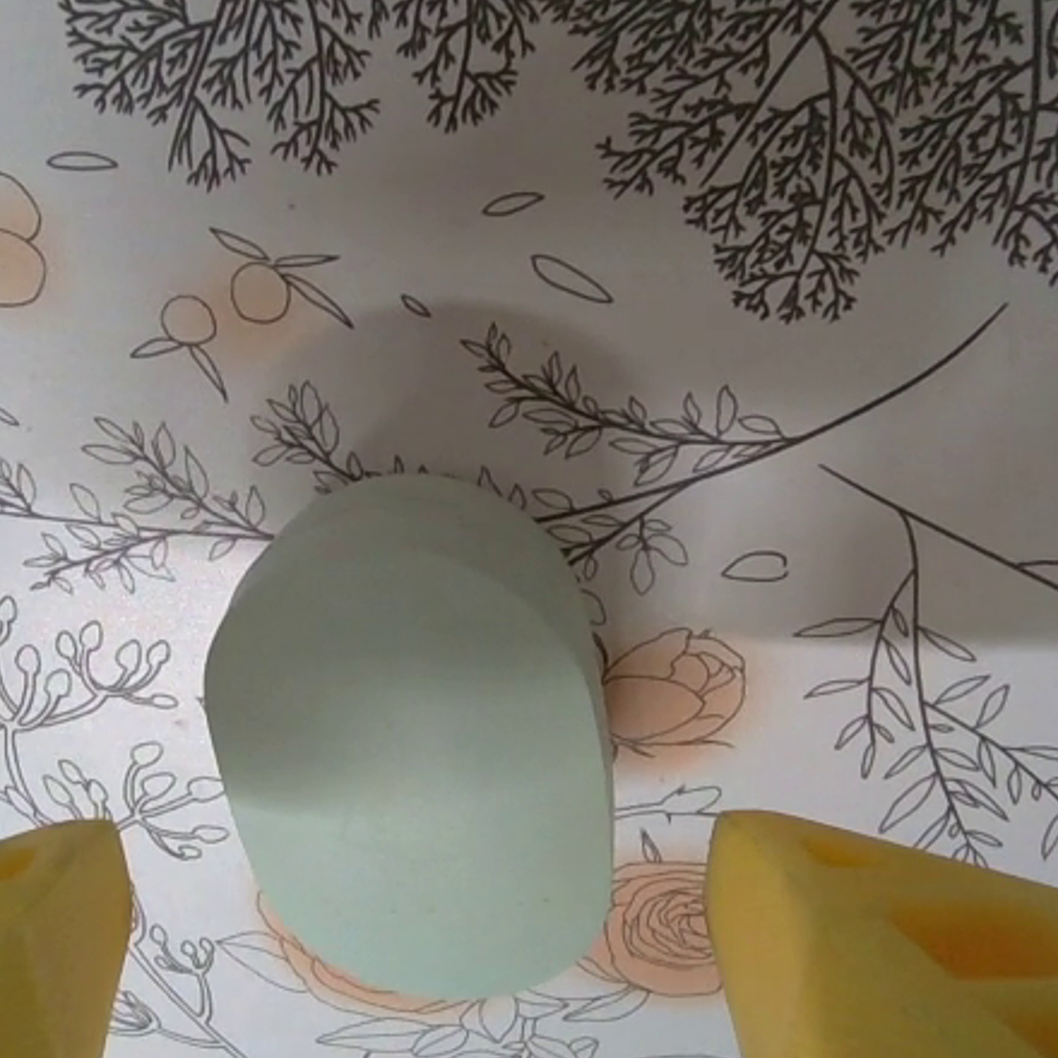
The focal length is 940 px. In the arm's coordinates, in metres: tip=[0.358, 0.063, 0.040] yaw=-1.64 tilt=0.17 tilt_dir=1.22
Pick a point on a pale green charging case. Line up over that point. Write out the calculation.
Pale green charging case: at (412, 732)
Spot straight below the gripper: (420, 846)
Gap right in the picture ~ 0.000 m
Gap up in the picture ~ 0.014 m
Picture right, in the arm's axes = (cos(yaw), sin(yaw)) = (cos(-1.64), sin(-1.64)) = (-0.069, -0.998)
Picture up, in the arm's axes = (-sin(yaw), cos(yaw)) = (0.998, -0.069)
Move = gap right * picture right + gap up * picture up = 0.000 * (-0.069, -0.998) + 0.014 * (0.998, -0.069) = (0.014, -0.001) m
Target = tip + move = (0.358, 0.063) + (0.014, -0.001) = (0.372, 0.062) m
Length of the move = sqrt(0.014**2 + (-0.001)**2) = 0.014 m
Lined up before moving (within 0.02 m)? 0.014 < 0.02, so yes
